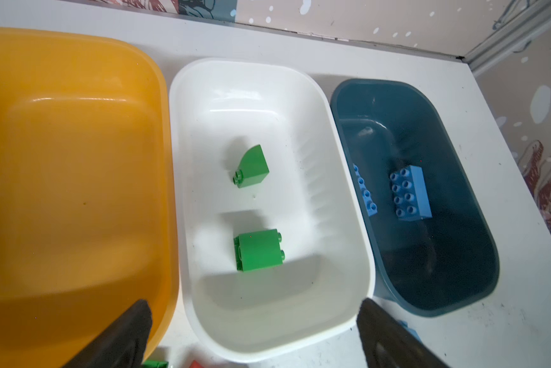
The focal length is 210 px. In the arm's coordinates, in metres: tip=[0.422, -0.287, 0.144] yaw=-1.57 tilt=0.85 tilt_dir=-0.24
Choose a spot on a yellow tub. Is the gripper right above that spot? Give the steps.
Yellow tub: at (48, 166)
Spot straight below the gripper: (216, 289)
Error right in the picture ≈ -0.163 m
Error up in the picture ≈ 0.102 m
Picture right, in the arm's axes = (cos(yaw), sin(yaw)) = (cos(-1.57), sin(-1.57)) = (0.001, -1.000)
Picture up, in the arm's axes = (-sin(yaw), cos(yaw)) = (1.000, 0.001)
Move = error right × picture right + error up × picture up = -0.163 × (0.001, -1.000) + 0.102 × (1.000, 0.001) = (0.102, 0.163) m
Target = tip + move = (0.422, -0.287) + (0.102, 0.163) = (0.524, -0.124) m
Length of the move = √(0.102² + 0.163²) = 0.192 m
Lined up (within 0.02 m)? 0.192 ≥ 0.02, so no
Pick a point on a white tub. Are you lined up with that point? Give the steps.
White tub: at (246, 304)
Spot straight below the gripper: (216, 289)
Error right in the picture ≈ 0.031 m
Error up in the picture ≈ -0.014 m
Picture right, in the arm's axes = (cos(yaw), sin(yaw)) = (cos(-1.57), sin(-1.57)) = (0.001, -1.000)
Picture up, in the arm's axes = (-sin(yaw), cos(yaw)) = (1.000, 0.001)
Move = error right × picture right + error up × picture up = 0.031 × (0.001, -1.000) + (-0.014) × (1.000, 0.001) = (-0.014, -0.031) m
Target = tip + move = (0.422, -0.287) + (-0.014, -0.031) = (0.408, -0.318) m
Length of the move = √((-0.014)² + (-0.031)²) = 0.034 m
Lined up (within 0.02 m)? 0.034 ≥ 0.02, so no
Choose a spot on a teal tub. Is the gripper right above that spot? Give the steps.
Teal tub: at (443, 264)
Spot straight below the gripper: (216, 289)
Error right in the picture ≈ 0.281 m
Error up in the picture ≈ 0.022 m
Picture right, in the arm's axes = (cos(yaw), sin(yaw)) = (cos(-1.57), sin(-1.57)) = (0.001, -1.000)
Picture up, in the arm's axes = (-sin(yaw), cos(yaw)) = (1.000, 0.001)
Move = error right × picture right + error up × picture up = 0.281 × (0.001, -1.000) + 0.022 × (1.000, 0.001) = (0.022, -0.281) m
Target = tip + move = (0.422, -0.287) + (0.022, -0.281) = (0.444, -0.568) m
Length of the move = √(0.022² + (-0.281)²) = 0.282 m
Lined up (within 0.02 m)? 0.282 ≥ 0.02, so no
